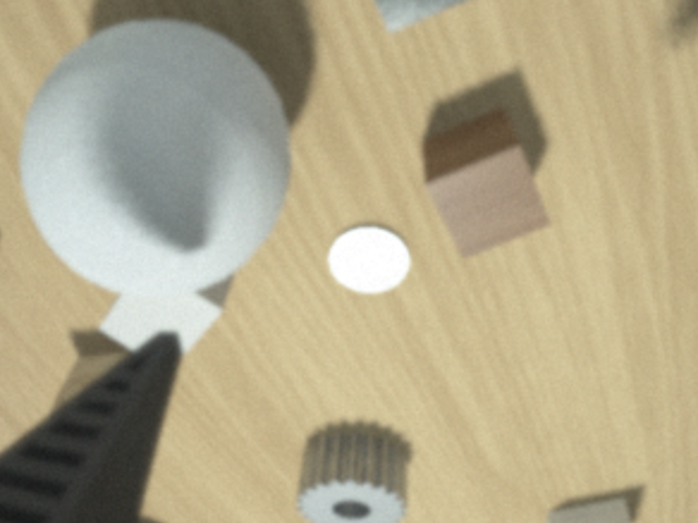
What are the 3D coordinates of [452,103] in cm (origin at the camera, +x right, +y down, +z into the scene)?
(2.4, -3.7, 13.9)

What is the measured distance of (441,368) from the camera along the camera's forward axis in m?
0.191

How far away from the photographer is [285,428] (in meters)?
0.215

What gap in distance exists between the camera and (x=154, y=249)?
0.101 m

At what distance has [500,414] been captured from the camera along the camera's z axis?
203 mm

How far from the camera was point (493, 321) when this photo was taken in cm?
17.8

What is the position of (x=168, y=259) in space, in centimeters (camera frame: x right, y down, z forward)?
(-3.1, 0.0, 10.4)

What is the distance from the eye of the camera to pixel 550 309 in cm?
17.4

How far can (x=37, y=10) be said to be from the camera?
131 mm

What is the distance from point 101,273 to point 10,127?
0.253ft

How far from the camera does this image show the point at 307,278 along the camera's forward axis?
17.3 centimetres

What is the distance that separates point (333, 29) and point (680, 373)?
0.531 ft
